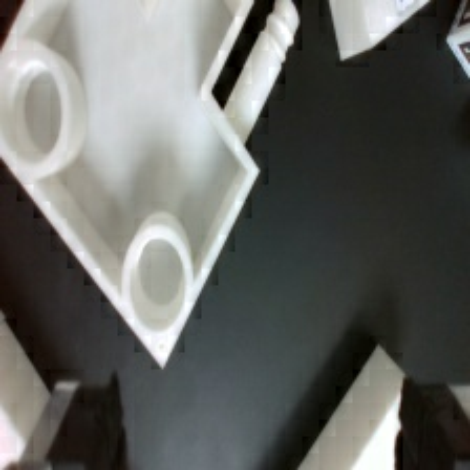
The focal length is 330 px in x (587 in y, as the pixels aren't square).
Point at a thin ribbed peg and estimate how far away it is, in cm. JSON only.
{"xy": [257, 74], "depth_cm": 16.4}
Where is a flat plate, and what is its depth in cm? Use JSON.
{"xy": [126, 168], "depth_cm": 17.4}
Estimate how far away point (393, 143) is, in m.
0.199
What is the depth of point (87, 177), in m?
0.171
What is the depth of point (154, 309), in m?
0.174
